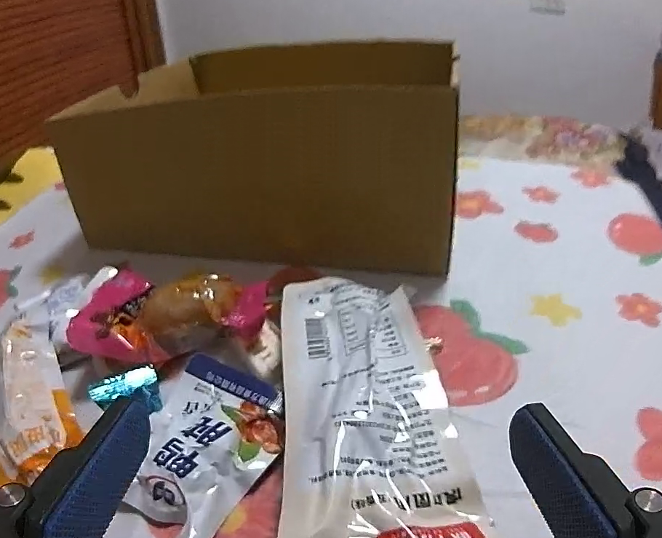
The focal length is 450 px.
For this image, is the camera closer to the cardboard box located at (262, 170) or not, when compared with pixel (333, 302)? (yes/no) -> no
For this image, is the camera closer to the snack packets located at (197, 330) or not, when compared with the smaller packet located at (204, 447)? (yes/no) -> no
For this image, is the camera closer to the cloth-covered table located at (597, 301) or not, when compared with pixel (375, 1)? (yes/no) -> yes
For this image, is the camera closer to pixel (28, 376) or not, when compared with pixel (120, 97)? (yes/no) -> yes
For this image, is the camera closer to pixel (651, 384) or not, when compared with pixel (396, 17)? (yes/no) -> yes
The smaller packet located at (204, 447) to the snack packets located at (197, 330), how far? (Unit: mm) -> The distance of the smaller packet located at (204, 447) from the snack packets located at (197, 330) is about 73 millimetres.
